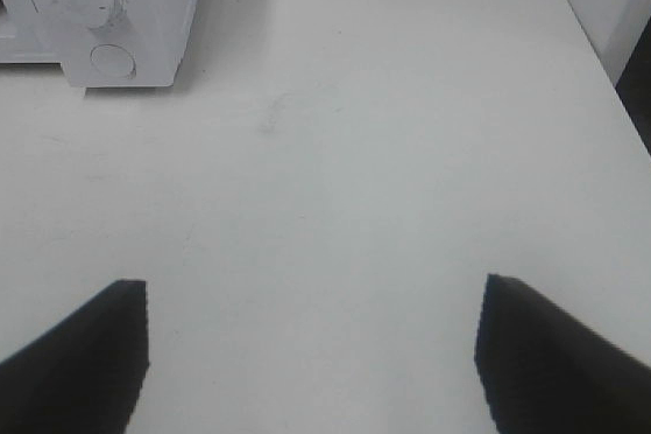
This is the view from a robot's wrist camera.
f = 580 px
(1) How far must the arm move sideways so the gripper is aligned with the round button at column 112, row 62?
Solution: left: 16.3 centimetres
